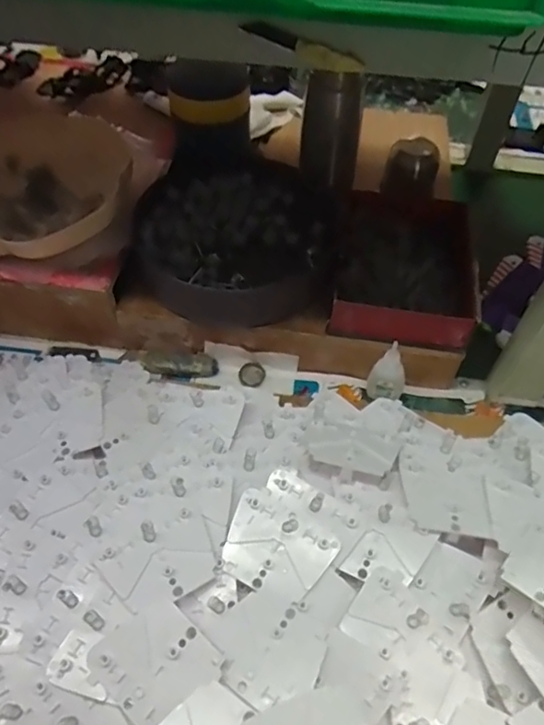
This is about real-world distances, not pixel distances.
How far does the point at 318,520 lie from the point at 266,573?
57 mm

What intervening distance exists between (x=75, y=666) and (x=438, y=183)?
0.63 metres

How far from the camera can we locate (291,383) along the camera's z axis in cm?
57.6

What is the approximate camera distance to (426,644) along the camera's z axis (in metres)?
0.39

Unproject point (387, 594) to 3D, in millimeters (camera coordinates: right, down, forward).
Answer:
(85, 170, 404)

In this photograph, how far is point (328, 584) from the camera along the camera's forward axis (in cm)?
41.3

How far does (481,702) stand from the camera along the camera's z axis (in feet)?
1.20

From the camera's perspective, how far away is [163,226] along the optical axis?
577 millimetres

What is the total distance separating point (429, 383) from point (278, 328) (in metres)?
0.17

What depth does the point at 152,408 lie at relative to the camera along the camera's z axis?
1.604ft

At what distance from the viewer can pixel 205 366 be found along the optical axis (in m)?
0.58

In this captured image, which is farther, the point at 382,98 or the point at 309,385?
the point at 382,98

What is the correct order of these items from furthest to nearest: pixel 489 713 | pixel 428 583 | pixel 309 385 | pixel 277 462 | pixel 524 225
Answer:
pixel 524 225 → pixel 309 385 → pixel 277 462 → pixel 428 583 → pixel 489 713

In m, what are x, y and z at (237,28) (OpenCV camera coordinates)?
(-0.022, -0.208, 0.347)

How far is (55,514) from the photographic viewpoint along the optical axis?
430 mm

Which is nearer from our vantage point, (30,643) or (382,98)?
(30,643)

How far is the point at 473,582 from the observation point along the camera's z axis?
41.1 cm

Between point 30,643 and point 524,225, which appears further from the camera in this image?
point 524,225

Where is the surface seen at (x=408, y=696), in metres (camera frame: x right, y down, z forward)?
(0.091, 0.222, 0.367)

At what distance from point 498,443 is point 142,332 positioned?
36.3cm

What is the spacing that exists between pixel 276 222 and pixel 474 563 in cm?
38.6

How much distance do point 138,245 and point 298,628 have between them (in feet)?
1.24

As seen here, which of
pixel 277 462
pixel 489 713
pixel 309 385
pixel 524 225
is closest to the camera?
pixel 489 713
